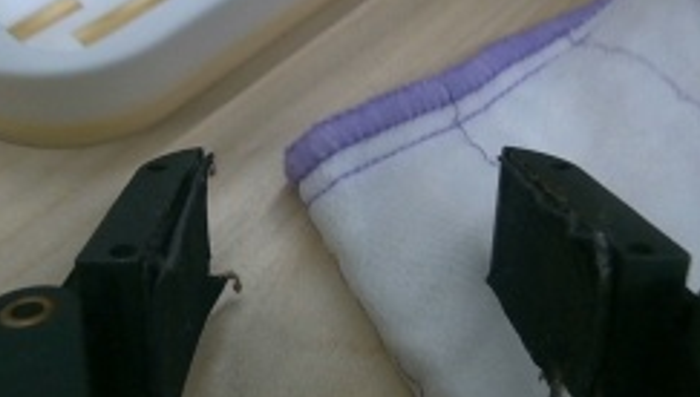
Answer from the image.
For the spot at 632,260 and the spot at 407,145, whose distance to the camera is larger? The spot at 407,145 is further away.
Estimate the camera's range to the spot at 698,58. Roughly 0.128 metres.
Is the spot at 326,44 at less than 0.2 metres from the camera? (yes/no) yes
